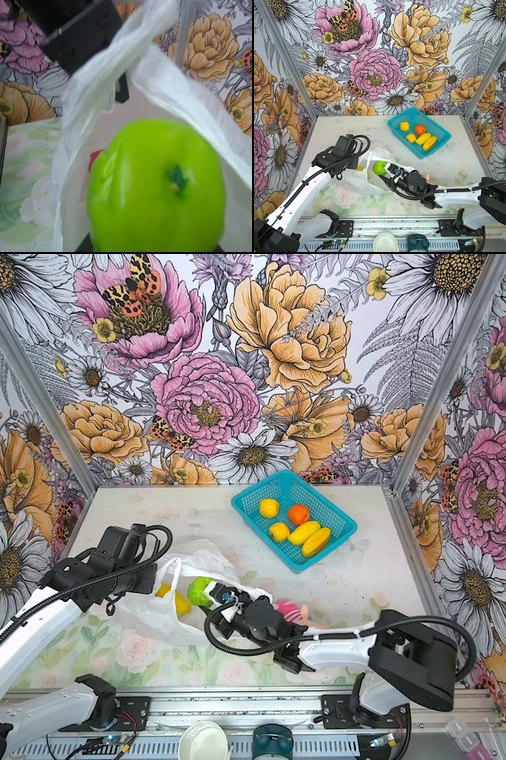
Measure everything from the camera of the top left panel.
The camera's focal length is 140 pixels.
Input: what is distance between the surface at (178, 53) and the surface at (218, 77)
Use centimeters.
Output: Roughly 23.5 centimeters.
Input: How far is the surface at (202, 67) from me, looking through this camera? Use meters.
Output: Close to 0.618 meters.
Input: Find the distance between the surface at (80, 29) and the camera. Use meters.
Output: About 0.115 meters from the camera.
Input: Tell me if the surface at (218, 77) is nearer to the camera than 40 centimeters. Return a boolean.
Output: false
